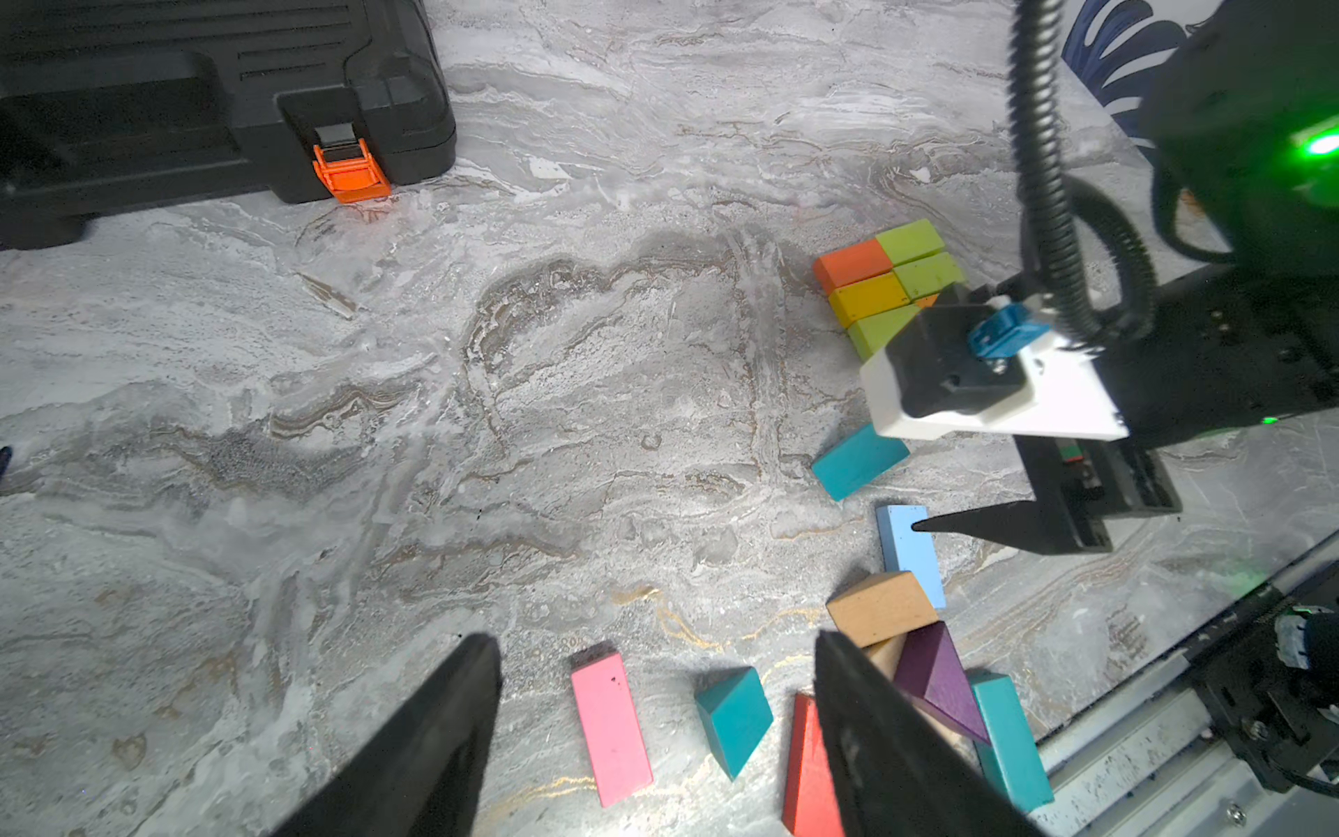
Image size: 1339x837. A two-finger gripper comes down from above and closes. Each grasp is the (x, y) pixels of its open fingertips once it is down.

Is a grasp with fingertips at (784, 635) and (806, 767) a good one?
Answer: No

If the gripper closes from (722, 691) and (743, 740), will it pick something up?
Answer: No

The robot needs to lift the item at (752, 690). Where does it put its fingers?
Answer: [[715, 662], [756, 767]]

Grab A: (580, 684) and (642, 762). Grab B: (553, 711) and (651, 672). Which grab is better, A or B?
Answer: B

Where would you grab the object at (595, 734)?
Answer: [[566, 743], [653, 703]]

